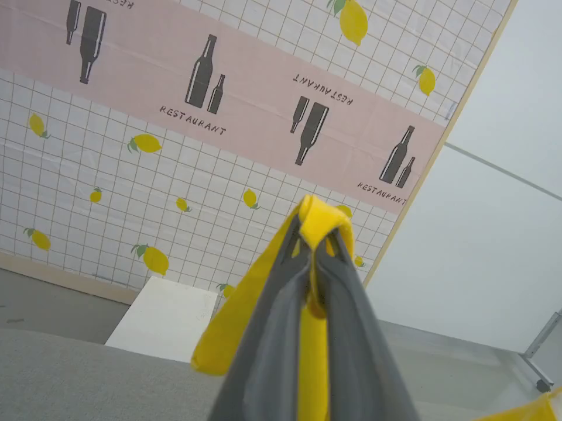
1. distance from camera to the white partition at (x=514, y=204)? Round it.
109 cm
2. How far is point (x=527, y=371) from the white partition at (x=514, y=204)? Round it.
107 cm
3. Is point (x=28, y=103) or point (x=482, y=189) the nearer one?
Point (x=28, y=103)
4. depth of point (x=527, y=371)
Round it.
145 cm
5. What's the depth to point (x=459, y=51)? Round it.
71 cm
